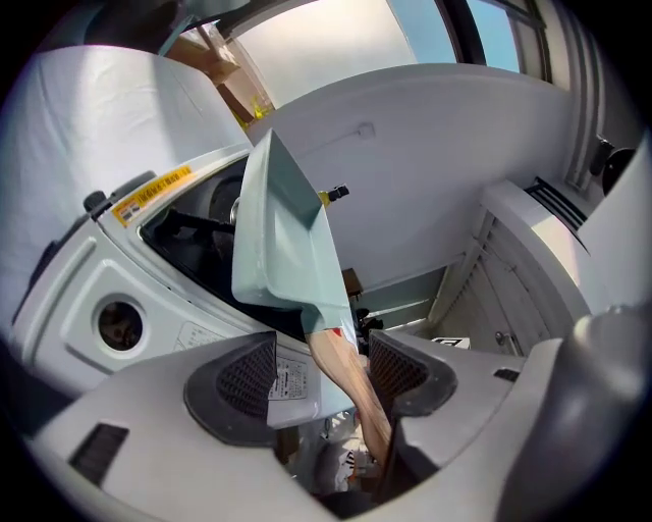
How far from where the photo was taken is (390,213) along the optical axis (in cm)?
135.3

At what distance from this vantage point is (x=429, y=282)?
279.4 cm

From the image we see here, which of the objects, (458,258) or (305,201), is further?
(458,258)

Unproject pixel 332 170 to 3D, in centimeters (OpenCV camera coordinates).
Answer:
(5.0, -65.7, 104.6)

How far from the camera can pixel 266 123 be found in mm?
761

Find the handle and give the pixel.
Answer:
(346, 372)

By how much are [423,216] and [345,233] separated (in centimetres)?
82.4

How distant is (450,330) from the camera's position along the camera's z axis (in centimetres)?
328.0

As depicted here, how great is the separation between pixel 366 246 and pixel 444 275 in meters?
2.197

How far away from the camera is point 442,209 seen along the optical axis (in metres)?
1.320

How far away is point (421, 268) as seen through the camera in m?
2.054

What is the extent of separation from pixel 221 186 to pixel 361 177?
117.0 cm

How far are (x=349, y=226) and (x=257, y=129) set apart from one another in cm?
109.0

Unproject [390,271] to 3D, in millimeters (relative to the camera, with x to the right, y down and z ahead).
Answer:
(900, 172, 2037)

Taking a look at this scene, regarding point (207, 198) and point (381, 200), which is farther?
point (381, 200)

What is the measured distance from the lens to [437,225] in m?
1.479

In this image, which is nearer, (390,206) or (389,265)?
(390,206)

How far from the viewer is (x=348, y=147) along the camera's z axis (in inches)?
36.41
